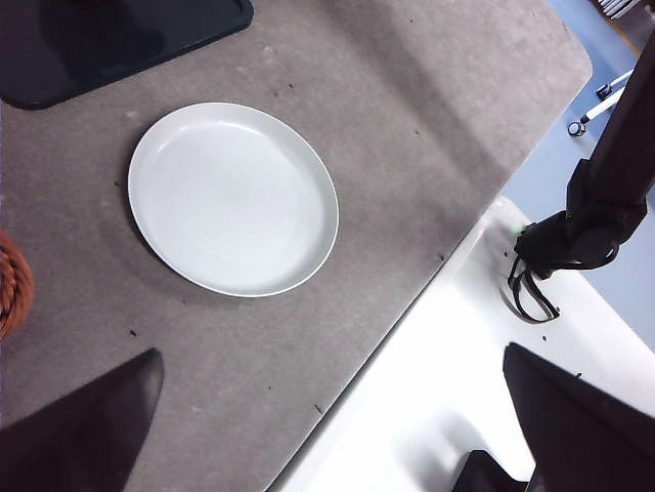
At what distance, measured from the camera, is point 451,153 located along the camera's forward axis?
591 mm

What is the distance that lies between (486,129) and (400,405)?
40.3 cm

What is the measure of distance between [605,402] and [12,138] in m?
0.415

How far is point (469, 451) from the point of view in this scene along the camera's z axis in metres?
0.443

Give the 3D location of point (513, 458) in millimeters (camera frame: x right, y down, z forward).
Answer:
(176, 210, 464)

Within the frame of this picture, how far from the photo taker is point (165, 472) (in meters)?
0.325

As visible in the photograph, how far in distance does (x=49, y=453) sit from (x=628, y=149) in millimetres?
478

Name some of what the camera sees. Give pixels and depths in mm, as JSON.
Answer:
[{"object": "plate", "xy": [236, 195], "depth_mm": 423}]

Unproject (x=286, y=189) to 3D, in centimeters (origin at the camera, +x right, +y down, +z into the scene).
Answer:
(-4.8, -5.6, 45.0)

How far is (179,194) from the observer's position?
1.304ft

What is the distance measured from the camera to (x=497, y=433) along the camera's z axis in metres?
0.466

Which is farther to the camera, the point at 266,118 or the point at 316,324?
the point at 266,118

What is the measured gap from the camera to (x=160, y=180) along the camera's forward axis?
39.3 cm

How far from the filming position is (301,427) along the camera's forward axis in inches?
14.92

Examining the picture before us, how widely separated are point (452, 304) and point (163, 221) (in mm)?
304

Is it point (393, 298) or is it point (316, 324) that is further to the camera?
point (393, 298)

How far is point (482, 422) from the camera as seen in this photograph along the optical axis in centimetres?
46.2

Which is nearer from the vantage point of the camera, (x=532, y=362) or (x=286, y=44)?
(x=532, y=362)
